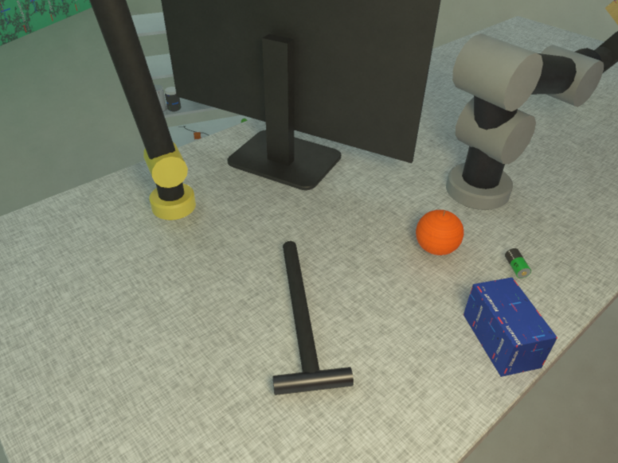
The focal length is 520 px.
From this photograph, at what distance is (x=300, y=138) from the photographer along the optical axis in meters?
1.226

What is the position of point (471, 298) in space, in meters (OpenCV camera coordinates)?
(0.250, 0.103, 0.801)

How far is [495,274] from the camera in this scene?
91.0 cm

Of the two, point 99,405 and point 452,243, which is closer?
point 99,405

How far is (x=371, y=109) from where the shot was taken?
38.93 inches

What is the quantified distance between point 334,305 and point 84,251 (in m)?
0.464

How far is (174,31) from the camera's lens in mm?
1107

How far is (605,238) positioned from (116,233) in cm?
92.1

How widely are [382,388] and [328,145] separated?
65.2cm

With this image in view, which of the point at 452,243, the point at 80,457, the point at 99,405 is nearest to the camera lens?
the point at 80,457

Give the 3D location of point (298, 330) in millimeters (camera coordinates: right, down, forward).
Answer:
(-16, 149, 784)

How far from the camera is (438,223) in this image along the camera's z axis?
0.897 meters

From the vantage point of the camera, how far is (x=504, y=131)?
0.934 meters

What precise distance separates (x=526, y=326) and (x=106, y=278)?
671 mm

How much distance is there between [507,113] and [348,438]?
61.3 cm

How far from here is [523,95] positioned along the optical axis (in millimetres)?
884

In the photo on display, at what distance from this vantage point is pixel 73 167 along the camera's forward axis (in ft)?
8.541

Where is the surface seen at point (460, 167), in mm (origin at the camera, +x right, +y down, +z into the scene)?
(320, -135, 1099)

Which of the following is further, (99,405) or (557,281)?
(557,281)

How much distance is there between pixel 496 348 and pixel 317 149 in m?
0.618

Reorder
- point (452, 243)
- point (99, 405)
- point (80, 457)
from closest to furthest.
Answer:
point (80, 457) < point (99, 405) < point (452, 243)

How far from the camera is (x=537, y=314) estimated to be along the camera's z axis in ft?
2.448

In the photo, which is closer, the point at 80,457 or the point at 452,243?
the point at 80,457
